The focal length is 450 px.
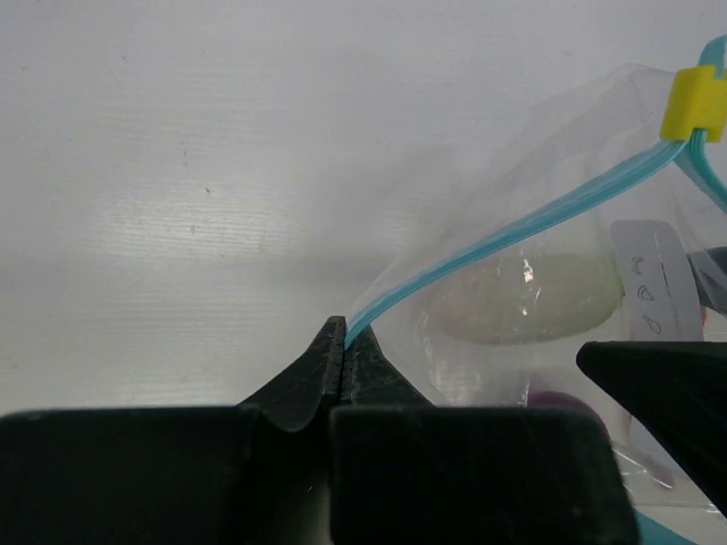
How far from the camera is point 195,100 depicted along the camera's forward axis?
294mm

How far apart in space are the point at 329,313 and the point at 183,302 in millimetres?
100

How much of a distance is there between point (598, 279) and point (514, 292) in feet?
0.185

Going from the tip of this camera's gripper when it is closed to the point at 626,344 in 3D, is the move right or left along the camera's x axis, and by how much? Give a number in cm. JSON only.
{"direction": "right", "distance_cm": 9.8}

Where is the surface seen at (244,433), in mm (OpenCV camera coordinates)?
(-10, 13, 38)

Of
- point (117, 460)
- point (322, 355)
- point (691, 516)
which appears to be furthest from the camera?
point (691, 516)

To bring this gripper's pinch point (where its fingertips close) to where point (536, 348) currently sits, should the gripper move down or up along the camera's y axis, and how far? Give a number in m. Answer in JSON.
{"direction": "down", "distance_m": 0.032}

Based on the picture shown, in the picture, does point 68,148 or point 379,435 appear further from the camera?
point 68,148

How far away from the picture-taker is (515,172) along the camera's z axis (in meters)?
0.325

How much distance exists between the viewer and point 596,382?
167mm

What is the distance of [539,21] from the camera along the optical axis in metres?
0.324

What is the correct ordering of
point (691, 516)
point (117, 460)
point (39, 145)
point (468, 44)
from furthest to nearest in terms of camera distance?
point (691, 516) > point (468, 44) > point (39, 145) > point (117, 460)

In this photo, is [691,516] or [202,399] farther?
[691,516]

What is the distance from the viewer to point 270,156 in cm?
30.3

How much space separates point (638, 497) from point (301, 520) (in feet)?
1.282

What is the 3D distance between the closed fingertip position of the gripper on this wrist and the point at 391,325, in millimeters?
165

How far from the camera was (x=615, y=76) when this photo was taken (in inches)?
13.13

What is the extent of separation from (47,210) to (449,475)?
0.336 meters

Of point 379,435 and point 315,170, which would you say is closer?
point 379,435

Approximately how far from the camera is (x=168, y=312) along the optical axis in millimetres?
300

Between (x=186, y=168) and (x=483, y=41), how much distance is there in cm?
22.8

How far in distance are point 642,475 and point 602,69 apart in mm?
315

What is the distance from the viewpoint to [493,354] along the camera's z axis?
0.309 meters

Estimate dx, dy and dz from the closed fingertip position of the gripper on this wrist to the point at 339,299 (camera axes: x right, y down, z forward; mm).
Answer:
(-14, -2, 166)

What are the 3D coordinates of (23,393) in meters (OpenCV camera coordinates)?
(-0.226, 0.075, 0.289)

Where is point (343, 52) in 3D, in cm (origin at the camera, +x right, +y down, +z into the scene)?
(-1.6, -15.7, 30.6)

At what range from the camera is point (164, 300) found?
0.299 meters
